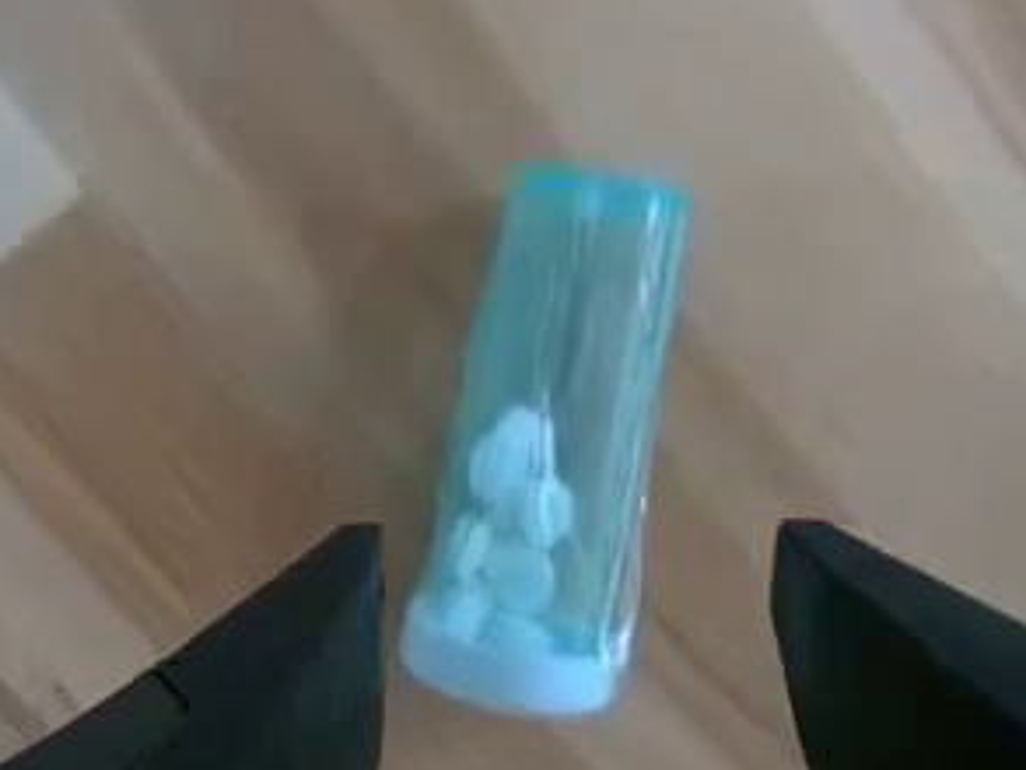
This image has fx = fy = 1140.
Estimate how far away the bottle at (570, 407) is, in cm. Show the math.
Actual size ≈ 6.8 cm
Opposite edges: (502, 707), (624, 175)
Size in the image = √((624 − 502)² + (707 − 175)²) = 546 px
Distance from the camera = focal length × actual size / size in the image = 1140 × 6.8 / 546 = 14.2 cm
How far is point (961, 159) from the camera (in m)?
0.160
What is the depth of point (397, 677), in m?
0.155
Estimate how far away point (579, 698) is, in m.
0.145
